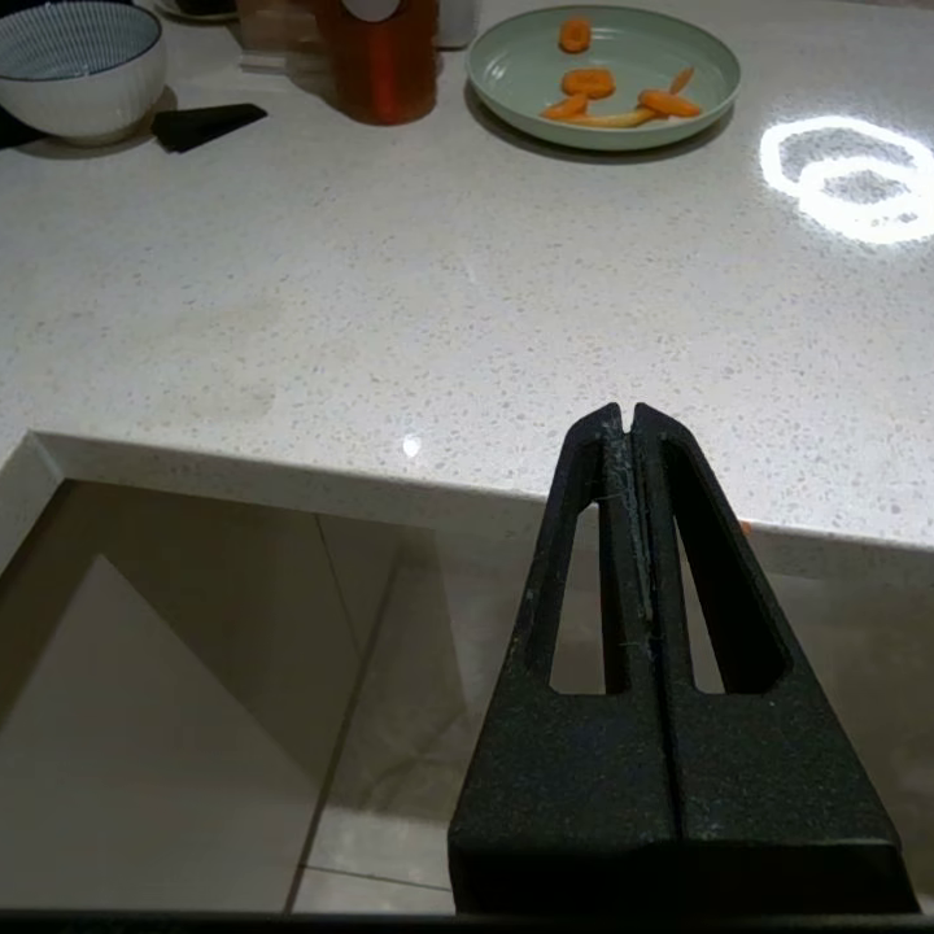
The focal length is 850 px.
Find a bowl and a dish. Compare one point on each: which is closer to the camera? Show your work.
Bowl: pixel (71, 88), depth: about 51.2 cm
Dish: pixel (649, 43), depth: about 67.0 cm
Comparison: 51.2 < 67.0
Closer: bowl
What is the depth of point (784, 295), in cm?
49.2
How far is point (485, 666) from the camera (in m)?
1.27
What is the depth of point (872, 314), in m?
0.48
